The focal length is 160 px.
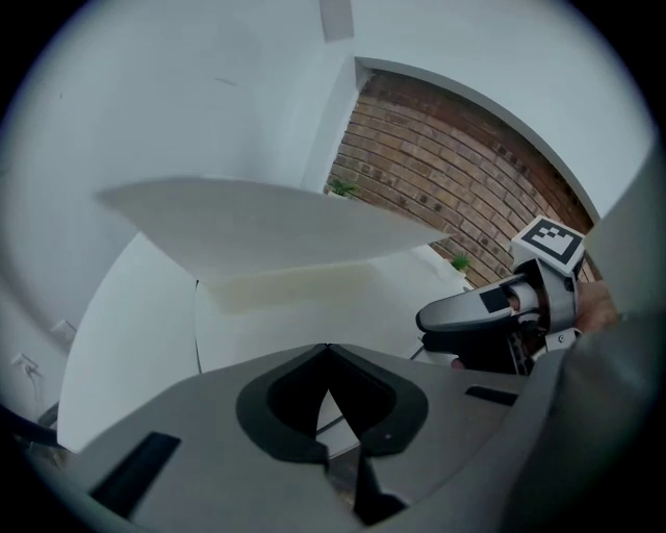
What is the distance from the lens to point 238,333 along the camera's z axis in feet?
0.389

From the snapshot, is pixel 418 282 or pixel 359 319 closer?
pixel 359 319

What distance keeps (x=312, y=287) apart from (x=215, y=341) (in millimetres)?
117

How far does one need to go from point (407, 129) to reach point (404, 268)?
711 mm

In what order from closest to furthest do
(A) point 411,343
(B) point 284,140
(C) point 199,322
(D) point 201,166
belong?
(C) point 199,322, (A) point 411,343, (D) point 201,166, (B) point 284,140

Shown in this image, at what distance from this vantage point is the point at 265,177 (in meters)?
0.650

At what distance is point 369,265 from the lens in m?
0.274

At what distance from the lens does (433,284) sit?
31.6cm

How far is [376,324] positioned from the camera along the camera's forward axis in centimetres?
17.9

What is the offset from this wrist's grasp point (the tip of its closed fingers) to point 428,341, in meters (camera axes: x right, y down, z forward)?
(0.086, 0.021, 0.021)

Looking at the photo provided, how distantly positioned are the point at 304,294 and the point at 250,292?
6.0cm

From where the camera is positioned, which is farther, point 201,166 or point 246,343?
point 201,166

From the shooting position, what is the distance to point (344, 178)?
2.578 ft

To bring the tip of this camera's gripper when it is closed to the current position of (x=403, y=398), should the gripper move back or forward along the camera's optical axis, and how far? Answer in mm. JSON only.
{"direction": "back", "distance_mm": 63}

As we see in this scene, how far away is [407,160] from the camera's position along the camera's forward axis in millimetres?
619

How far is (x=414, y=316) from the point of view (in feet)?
0.700

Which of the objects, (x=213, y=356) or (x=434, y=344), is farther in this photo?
(x=434, y=344)

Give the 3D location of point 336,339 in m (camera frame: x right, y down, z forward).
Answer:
(0.005, 0.074, 0.147)

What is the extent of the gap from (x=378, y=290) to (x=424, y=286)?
5.29 inches

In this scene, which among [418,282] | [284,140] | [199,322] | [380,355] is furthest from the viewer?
[284,140]

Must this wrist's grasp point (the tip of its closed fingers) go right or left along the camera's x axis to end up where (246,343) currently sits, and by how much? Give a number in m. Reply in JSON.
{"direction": "left", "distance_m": 0.081}

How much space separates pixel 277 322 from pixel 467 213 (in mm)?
870

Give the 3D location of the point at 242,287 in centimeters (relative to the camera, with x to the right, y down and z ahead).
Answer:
(-9.5, 2.4, 15.4)

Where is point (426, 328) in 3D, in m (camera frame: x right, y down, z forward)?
(0.087, 0.058, 0.127)

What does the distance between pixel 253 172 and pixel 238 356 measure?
2.373 ft

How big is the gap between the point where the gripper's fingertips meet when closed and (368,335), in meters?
0.067

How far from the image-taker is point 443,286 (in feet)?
1.087
